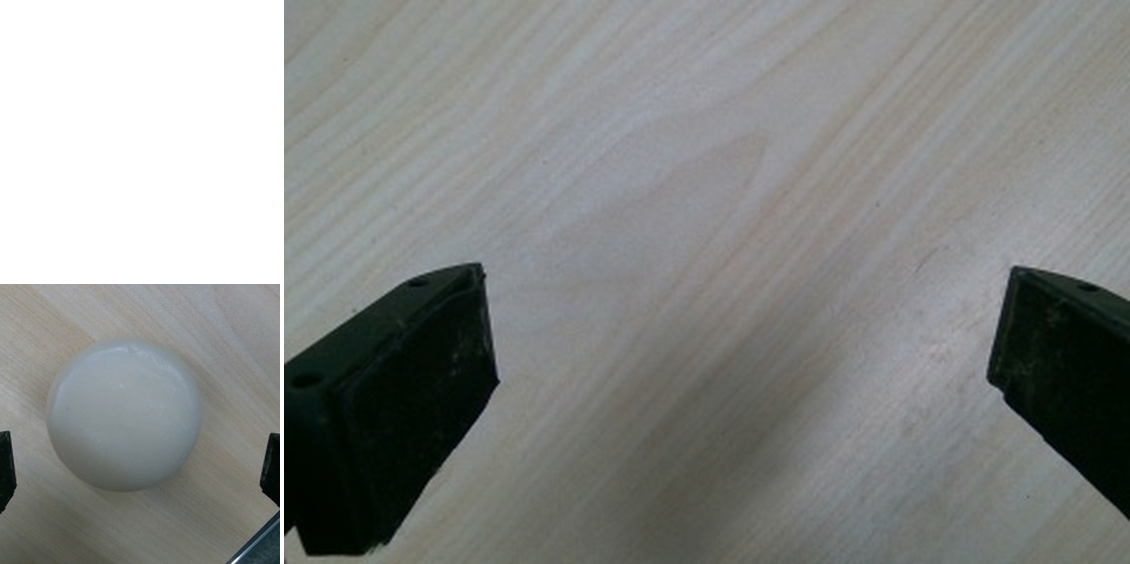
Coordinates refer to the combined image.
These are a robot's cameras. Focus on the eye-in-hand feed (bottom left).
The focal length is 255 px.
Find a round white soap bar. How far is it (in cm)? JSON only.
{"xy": [125, 412], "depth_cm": 10.0}
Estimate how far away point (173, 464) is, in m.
0.106
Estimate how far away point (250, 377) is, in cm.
13.6
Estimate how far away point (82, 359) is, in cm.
10.1
